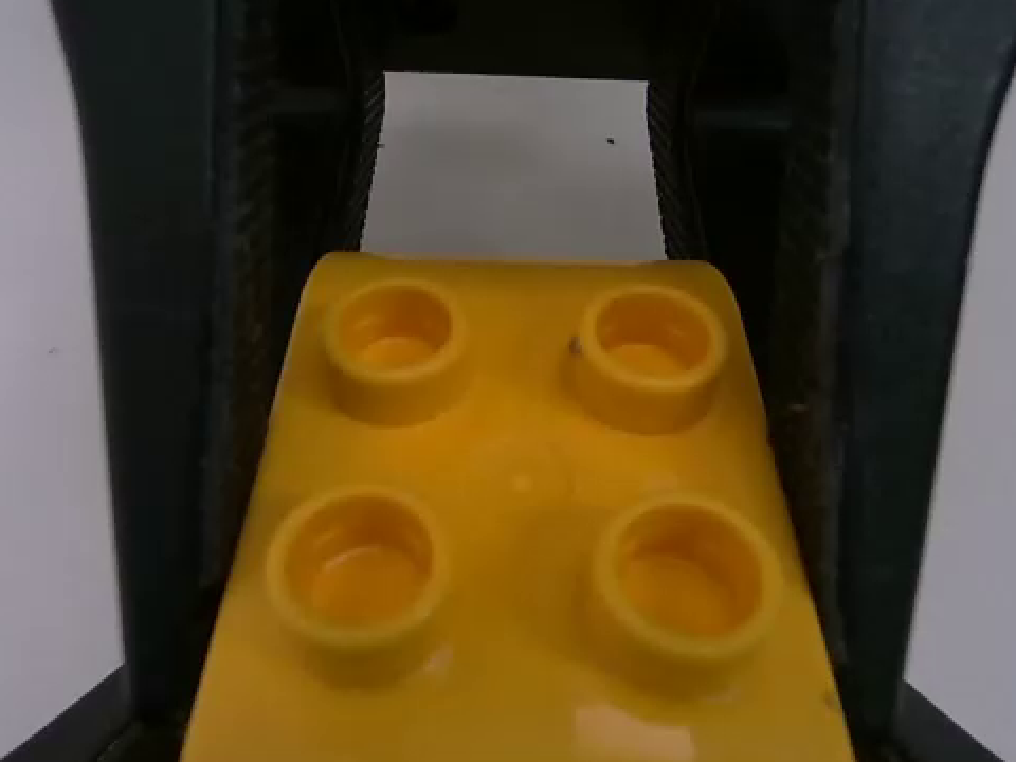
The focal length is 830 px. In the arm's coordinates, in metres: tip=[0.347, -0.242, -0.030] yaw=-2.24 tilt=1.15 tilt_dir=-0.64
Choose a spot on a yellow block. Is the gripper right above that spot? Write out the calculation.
Yellow block: at (523, 466)
Going straight down, the gripper lands at: (492, 644)
Error right in the image ≈ 0.005 m
Error up in the image ≈ -0.005 m (measured parallel to the ground, though from here the point appears above the landing spot)
Image right, in the arm's axes = (cos(yaw), sin(yaw)) = (cos(-2.24), sin(-2.24)) = (-0.620, -0.784)
Image up, in the arm's axes = (-sin(yaw), cos(yaw)) = (0.784, -0.620)
Move = error right * image right + error up * image up = 0.005 * (-0.620, -0.784) + (-0.005) * (0.784, -0.620) = (-0.007, -0.001) m
Target = tip + move = (0.347, -0.242) + (-0.007, -0.001) = (0.340, -0.243) m
Distance to move = sqrt((-0.007)^2 + (-0.001)^2) = 0.007 m
Lined up (within 0.02 m)? 0.007 < 0.02, so yes
